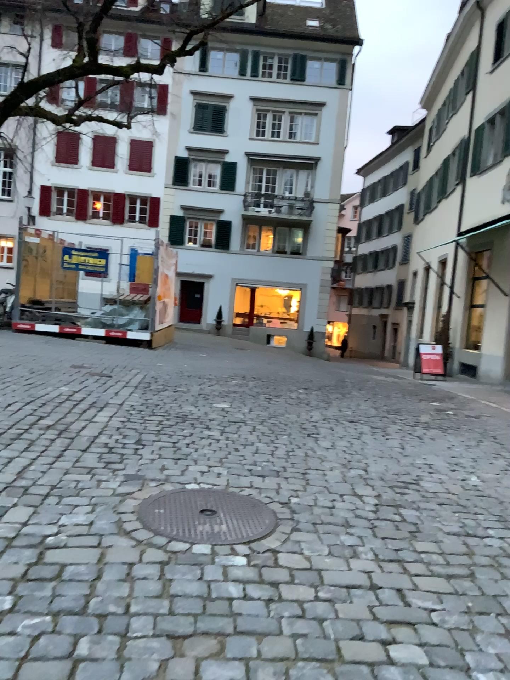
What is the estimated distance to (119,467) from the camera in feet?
12.4

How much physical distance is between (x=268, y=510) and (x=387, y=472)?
4.47 feet

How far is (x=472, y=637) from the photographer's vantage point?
7.22ft

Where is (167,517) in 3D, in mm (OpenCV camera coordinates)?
(-462, 988, 2998)

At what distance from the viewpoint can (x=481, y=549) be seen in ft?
9.86

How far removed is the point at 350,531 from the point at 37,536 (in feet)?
5.29

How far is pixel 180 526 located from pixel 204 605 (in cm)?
72

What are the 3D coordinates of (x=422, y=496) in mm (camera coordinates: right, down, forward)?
(1127, 1099, 3766)

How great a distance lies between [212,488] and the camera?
3527 millimetres

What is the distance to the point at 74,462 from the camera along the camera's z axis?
382 cm

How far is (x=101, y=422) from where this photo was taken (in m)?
4.89

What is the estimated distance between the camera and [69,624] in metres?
2.05

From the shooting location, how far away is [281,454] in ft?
14.8

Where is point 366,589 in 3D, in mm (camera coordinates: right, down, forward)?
(492, 1124, 2459)

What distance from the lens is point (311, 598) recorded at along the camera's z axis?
235 cm
